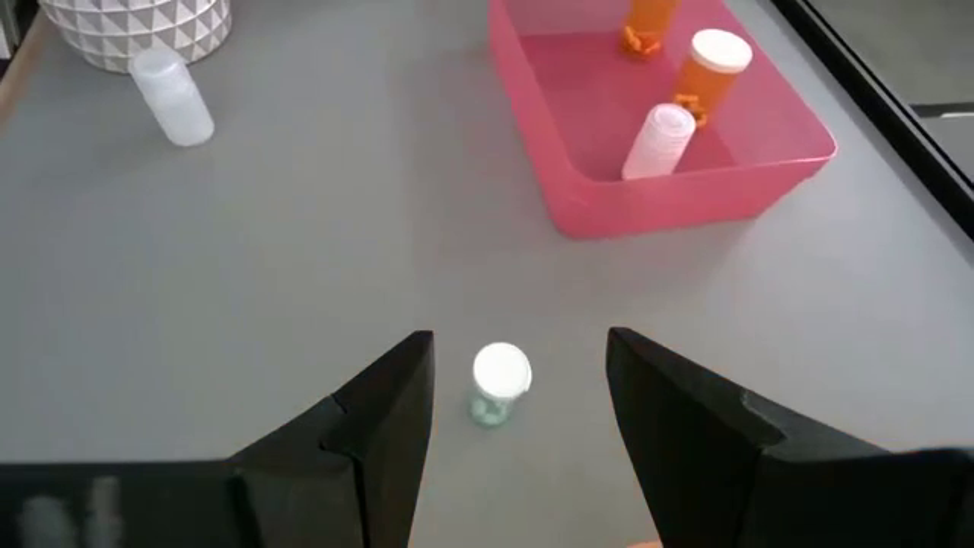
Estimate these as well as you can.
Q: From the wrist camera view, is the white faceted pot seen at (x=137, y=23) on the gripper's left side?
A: yes
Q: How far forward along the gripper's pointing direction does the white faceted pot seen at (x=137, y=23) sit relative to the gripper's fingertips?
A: 30.4 cm
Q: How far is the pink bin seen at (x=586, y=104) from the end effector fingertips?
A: 35.2 cm
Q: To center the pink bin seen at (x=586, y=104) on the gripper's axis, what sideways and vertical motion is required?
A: right 7.5 cm / up 4.0 cm
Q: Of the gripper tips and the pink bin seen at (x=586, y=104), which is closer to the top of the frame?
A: the pink bin seen at (x=586, y=104)
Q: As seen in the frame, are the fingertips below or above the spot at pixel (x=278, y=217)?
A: below
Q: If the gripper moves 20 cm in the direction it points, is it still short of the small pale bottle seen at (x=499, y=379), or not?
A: no
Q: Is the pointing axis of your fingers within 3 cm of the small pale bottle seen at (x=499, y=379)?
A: no
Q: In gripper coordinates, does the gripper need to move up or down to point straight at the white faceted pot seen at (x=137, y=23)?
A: up
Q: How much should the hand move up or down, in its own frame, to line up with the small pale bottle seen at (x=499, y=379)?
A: down 6.7 cm
